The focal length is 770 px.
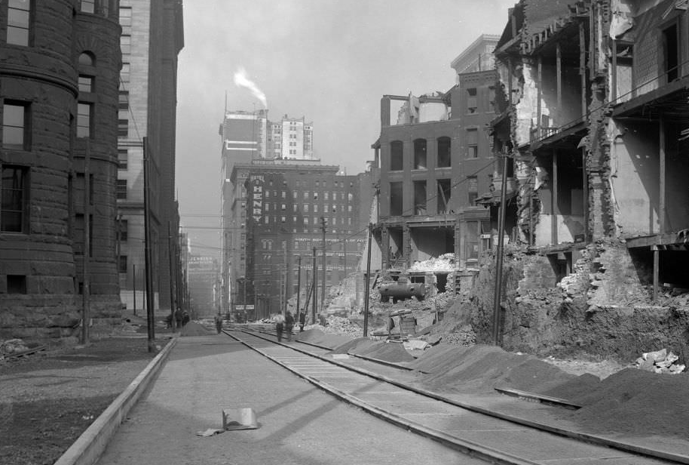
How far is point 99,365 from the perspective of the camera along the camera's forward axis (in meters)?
25.1

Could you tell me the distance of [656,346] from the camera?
896 inches

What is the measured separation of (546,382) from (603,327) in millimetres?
8181

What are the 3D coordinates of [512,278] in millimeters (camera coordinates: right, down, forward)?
(7696, 2083, 35218)

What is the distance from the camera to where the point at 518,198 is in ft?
124

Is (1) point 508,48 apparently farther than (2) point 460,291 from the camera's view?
No

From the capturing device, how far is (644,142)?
97.1 ft

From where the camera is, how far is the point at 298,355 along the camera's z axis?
1363 inches

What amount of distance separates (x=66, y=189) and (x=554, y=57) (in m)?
23.9

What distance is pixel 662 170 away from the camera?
1029 inches

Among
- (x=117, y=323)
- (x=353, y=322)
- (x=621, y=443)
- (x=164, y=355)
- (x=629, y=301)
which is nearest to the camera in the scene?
(x=621, y=443)

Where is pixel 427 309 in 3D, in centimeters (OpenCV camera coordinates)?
(608, 564, 5632)

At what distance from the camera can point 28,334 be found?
29.6m

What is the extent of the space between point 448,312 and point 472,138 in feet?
128

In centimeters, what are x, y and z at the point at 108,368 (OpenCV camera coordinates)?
(-733, 422, 2403)

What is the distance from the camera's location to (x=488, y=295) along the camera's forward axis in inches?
1419

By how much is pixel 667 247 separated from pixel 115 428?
19.5 m

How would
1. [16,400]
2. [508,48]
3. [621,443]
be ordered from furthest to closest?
[508,48] → [16,400] → [621,443]

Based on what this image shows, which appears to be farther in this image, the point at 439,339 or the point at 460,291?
the point at 460,291

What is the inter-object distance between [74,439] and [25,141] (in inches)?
900

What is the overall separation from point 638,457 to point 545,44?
28.8m

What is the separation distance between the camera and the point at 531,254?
35.2 meters

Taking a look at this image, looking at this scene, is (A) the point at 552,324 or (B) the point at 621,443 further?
(A) the point at 552,324
